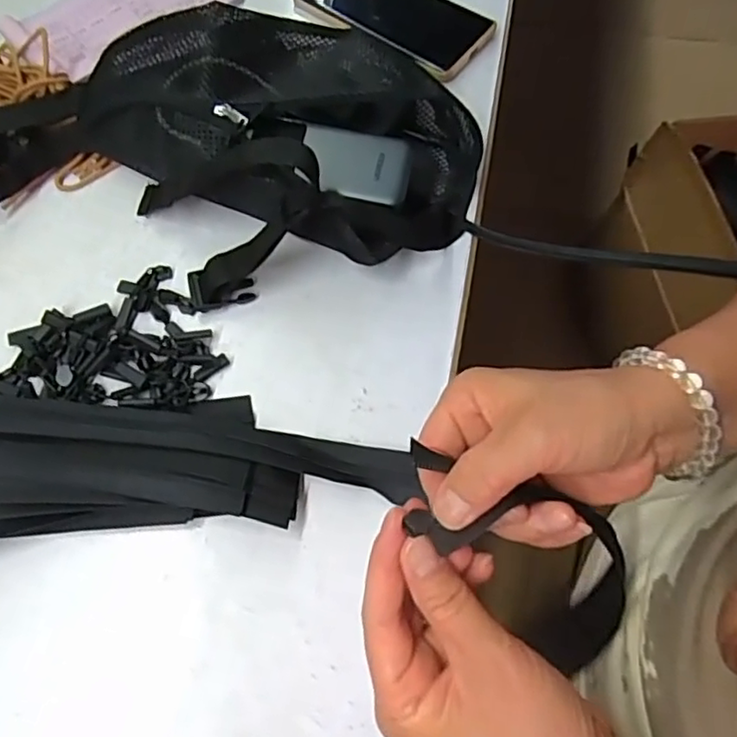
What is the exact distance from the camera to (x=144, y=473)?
0.338m

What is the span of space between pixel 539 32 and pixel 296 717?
1.745 meters

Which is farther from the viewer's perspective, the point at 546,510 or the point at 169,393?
the point at 169,393

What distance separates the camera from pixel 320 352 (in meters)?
0.407

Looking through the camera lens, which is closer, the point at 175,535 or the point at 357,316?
the point at 175,535

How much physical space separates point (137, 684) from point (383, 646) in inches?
5.75

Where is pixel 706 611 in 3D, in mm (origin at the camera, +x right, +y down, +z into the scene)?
(148, 105, 321)

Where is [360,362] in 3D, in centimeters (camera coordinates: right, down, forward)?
(-0.7, -0.6, 40.7)

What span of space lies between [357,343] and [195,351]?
0.345ft

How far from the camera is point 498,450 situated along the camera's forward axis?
278 mm

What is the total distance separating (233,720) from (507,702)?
5.84 inches

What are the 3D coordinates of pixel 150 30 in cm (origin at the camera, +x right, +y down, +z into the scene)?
(-16.5, -25.5, 42.5)

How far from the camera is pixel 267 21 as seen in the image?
1.456 ft

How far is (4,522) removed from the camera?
0.329m

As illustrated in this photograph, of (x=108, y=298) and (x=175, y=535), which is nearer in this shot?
(x=175, y=535)

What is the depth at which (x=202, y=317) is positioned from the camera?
404mm

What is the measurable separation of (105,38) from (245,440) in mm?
371

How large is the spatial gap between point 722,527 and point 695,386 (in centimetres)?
7.7

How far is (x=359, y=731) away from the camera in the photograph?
1.100 ft

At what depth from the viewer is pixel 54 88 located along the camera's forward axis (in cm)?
42.8

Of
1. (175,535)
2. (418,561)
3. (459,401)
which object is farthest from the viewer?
(175,535)

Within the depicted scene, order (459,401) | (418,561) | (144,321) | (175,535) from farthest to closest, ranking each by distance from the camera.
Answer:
(144,321)
(175,535)
(459,401)
(418,561)

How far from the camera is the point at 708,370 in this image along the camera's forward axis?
334 mm
